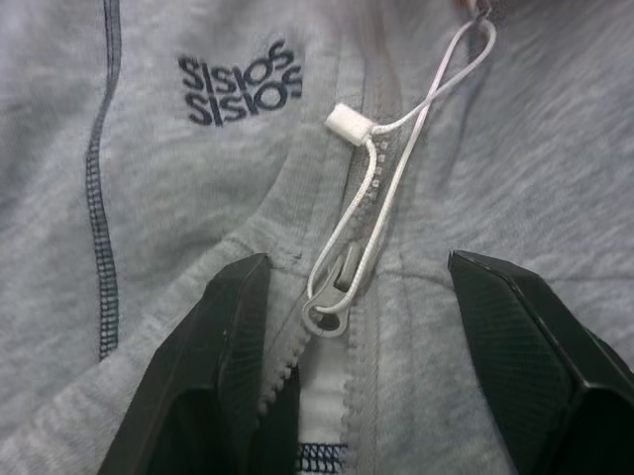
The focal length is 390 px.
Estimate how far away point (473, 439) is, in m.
0.08
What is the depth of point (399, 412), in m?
0.08
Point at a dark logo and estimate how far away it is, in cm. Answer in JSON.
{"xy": [223, 94], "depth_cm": 12.3}
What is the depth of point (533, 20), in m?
0.11
